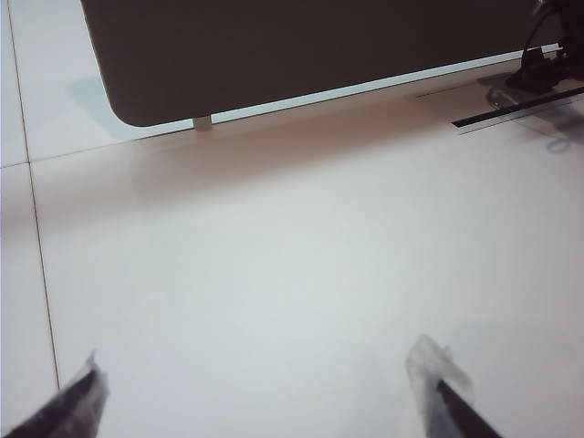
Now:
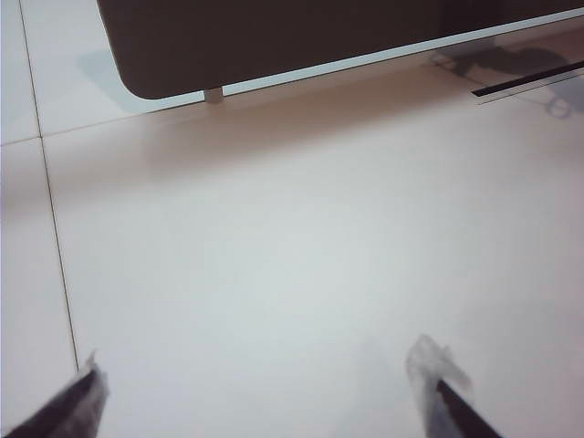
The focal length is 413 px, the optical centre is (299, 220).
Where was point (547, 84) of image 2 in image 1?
[523, 115]
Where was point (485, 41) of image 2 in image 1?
[464, 75]
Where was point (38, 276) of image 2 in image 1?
[22, 301]
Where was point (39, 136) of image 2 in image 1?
[27, 161]
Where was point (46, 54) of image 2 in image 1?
[36, 81]
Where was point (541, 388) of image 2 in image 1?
[524, 410]
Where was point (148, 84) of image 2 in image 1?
[138, 112]
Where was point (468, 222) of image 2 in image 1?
[450, 246]
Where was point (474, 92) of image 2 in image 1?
[453, 123]
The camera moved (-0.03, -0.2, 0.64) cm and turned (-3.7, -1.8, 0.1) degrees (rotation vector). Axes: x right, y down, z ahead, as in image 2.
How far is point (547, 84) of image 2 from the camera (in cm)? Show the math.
Same point in image 1: (523, 115)
Lens distortion: small
With the camera's turn undone = (523, 115) rotated by (3.7, 1.8, -0.1) degrees = (544, 83)
Parallax in x = 544 - 547 = -3 px, too small to triangulate
Estimated depth ≈ 58.2 cm
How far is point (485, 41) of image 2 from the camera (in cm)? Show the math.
Same point in image 1: (464, 75)
Lens distortion: small
With the camera's turn undone = (464, 75) rotated by (3.7, 1.8, -0.1) degrees = (483, 42)
Parallax in x = 483 - 485 = -2 px, too small to triangulate
Estimated depth ≈ 67.2 cm
